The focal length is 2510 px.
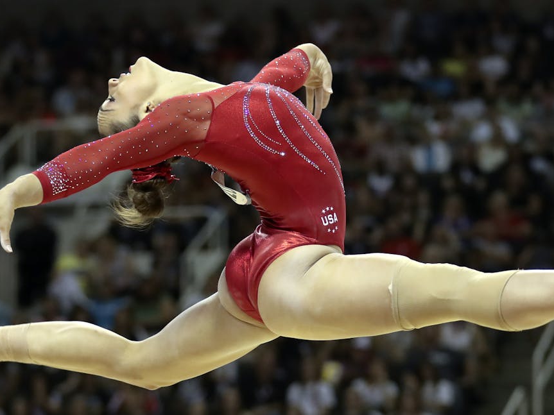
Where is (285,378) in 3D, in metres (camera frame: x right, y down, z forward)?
(0.07, 1.30, 18.98)

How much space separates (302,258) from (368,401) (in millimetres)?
10676

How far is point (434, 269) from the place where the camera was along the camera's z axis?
701 cm

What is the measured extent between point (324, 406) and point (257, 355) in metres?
1.64

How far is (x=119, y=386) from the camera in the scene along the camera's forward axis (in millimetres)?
19584

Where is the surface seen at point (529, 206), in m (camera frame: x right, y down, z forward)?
(2.05, -0.01, 20.33)

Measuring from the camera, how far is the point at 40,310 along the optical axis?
70.1ft

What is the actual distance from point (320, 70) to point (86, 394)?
36.4 feet

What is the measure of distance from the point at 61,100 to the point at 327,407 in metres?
9.45

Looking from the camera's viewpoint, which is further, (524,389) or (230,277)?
(524,389)

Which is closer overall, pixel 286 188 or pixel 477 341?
pixel 286 188

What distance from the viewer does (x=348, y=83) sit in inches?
957

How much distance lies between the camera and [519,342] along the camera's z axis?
19804 mm

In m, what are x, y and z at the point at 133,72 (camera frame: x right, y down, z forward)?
(-0.46, -0.43, 7.99)

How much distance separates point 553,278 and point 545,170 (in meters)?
14.9

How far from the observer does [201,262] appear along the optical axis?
21753mm

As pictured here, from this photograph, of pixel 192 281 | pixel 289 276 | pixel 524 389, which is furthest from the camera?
pixel 192 281

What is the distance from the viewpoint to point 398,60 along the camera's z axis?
25182mm

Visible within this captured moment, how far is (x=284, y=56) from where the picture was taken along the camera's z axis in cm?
862

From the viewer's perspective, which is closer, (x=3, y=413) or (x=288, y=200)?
(x=288, y=200)

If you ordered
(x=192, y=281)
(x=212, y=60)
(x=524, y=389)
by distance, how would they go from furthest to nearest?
(x=212, y=60) > (x=192, y=281) > (x=524, y=389)

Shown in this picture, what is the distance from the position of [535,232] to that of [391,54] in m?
6.08

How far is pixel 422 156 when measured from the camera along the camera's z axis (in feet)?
73.4
